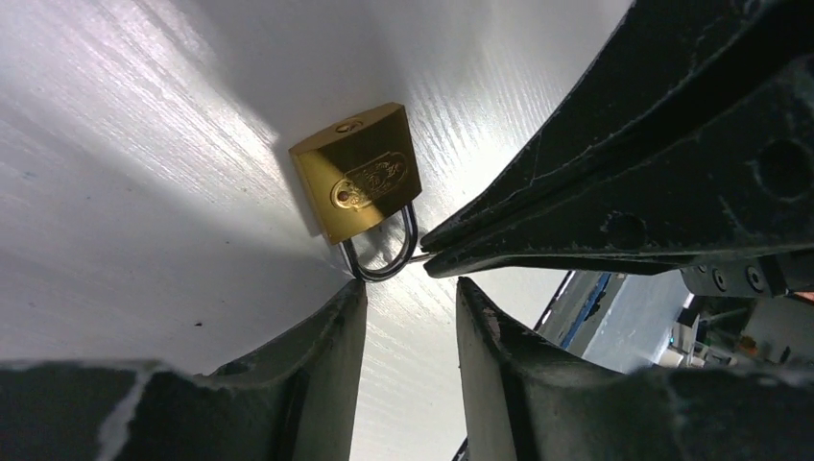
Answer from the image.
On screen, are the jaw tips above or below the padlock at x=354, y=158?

below

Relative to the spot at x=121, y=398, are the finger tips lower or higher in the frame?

higher

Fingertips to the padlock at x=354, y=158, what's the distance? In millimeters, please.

53 millimeters

